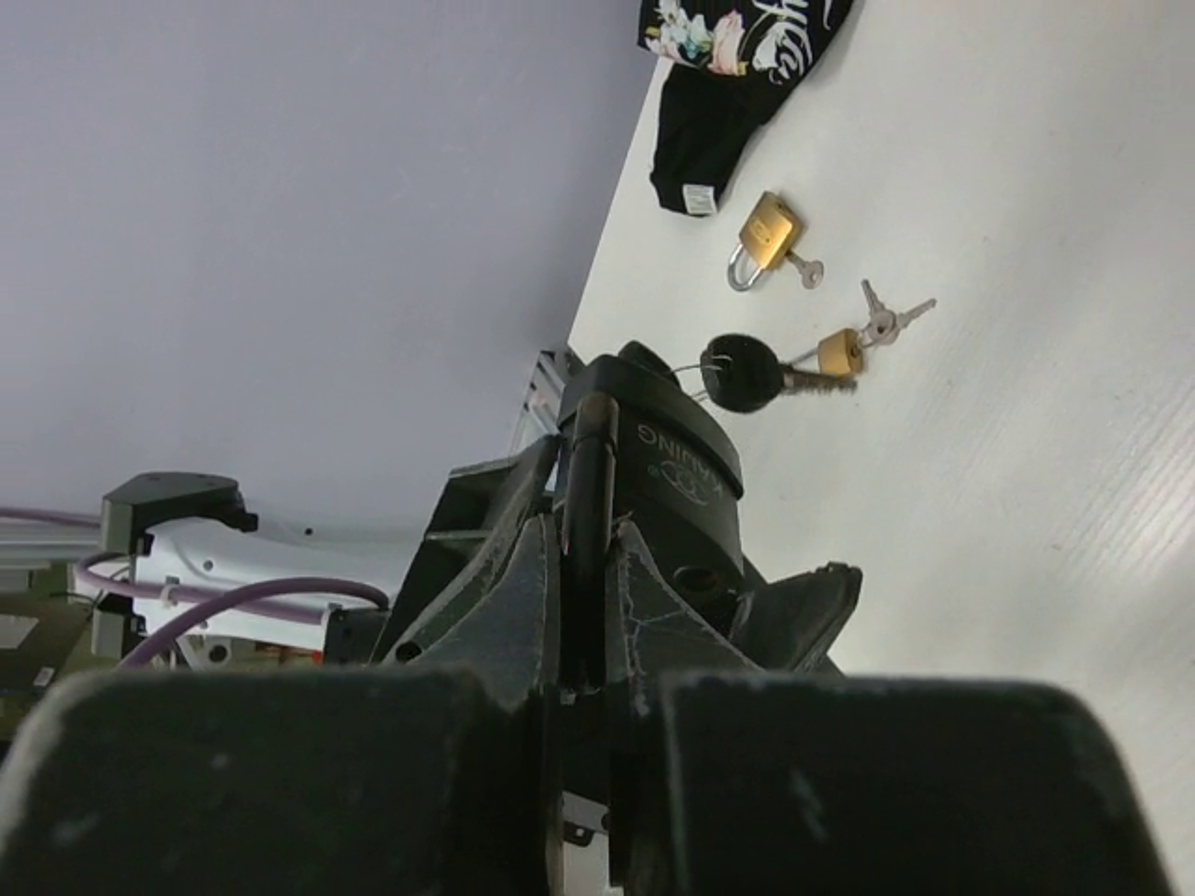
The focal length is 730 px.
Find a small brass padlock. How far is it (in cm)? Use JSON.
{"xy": [773, 228], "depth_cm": 52.7}
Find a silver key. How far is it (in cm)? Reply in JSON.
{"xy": [885, 325], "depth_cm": 45.3}
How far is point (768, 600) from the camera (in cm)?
24.3
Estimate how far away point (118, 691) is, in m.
0.03
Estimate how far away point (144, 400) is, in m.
0.75
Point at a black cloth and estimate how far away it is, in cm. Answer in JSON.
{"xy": [740, 55], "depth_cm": 51.0}
